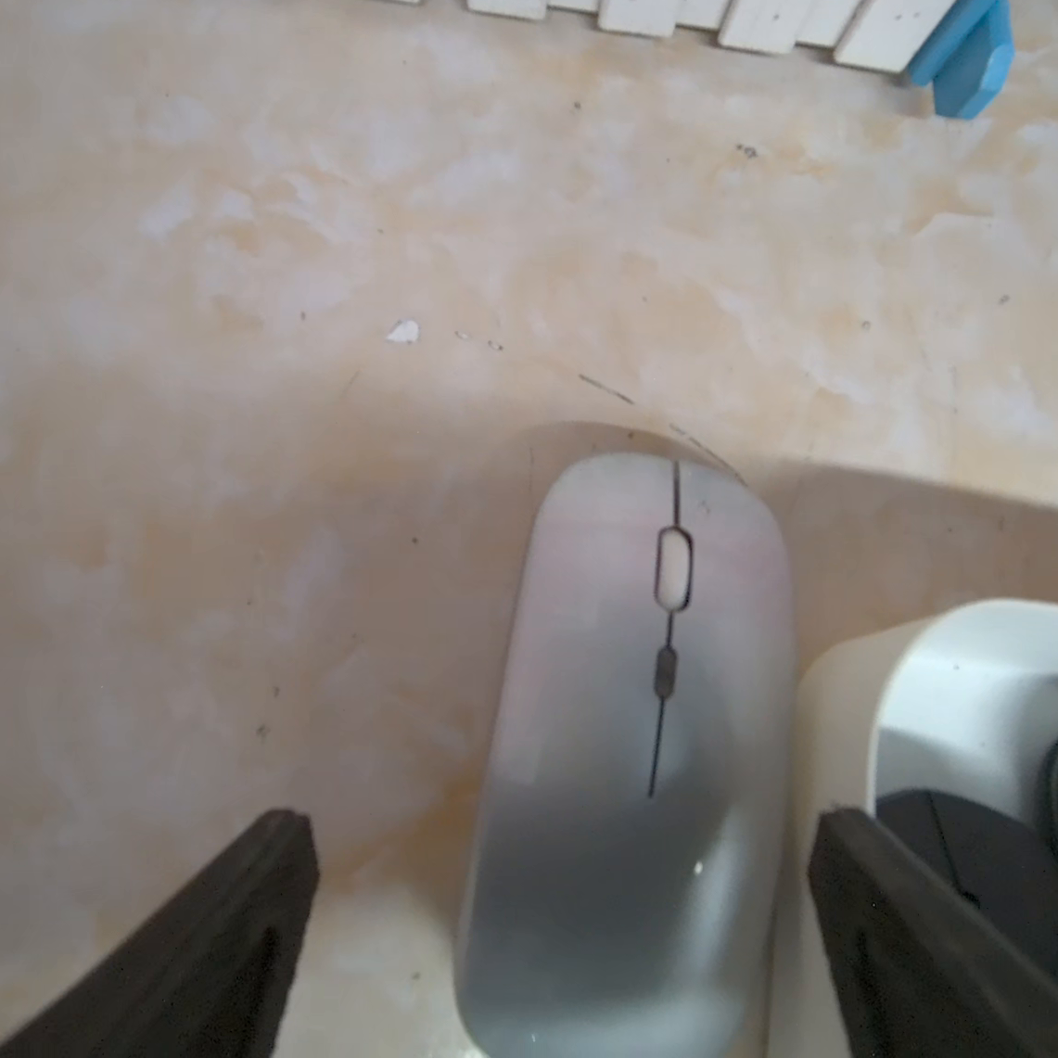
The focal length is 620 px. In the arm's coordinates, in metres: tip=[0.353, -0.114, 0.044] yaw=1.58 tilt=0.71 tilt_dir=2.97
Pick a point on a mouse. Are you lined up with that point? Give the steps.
Mouse: at (612, 944)
Spot straight below the gripper: (540, 820)
Gap right in the image ≈ 0.013 m
Gap up in the image ≈ -0.019 m
Image right, in the arm's axes = (cos(yaw), sin(yaw)) = (cos(1.58), sin(1.58)) = (-0.009, 1.000)
Image up, in the arm's axes = (-sin(yaw), cos(yaw)) = (-1.000, -0.009)
Move = gap right × image right + gap up × image up = 0.013 × (-0.009, 1.000) + (-0.019) × (-1.000, -0.009) = (0.019, 0.013) m
New position = tip + move = (0.353, -0.114) + (0.019, 0.013) = (0.372, -0.101) m
Distance to move = √(0.019² + 0.013²) = 0.023 m
Lined up (within 0.02 m)? 0.023 ≥ 0.02, so no
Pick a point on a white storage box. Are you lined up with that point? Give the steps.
White storage box: at (946, 700)
Spot straight below the gripper: (540, 820)
Gap right in the image ≈ 0.094 m
Gap up in the image ≈ 0.017 m
Image right, in the arm's axes = (cos(yaw), sin(yaw)) = (cos(1.58), sin(1.58)) = (-0.009, 1.000)
Image up, in the arm's axes = (-sin(yaw), cos(yaw)) = (-1.000, -0.009)
Move = gap right × image right + gap up × image up = 0.094 × (-0.009, 1.000) + 0.017 × (-1.000, -0.009) = (-0.018, 0.094) m
New position = tip + move = (0.353, -0.114) + (-0.018, 0.094) = (0.335, -0.020) m
Distance to move = √((-0.018)² + 0.094²) = 0.096 m
Lined up (within 0.02 m)? 0.096 ≥ 0.02, so no
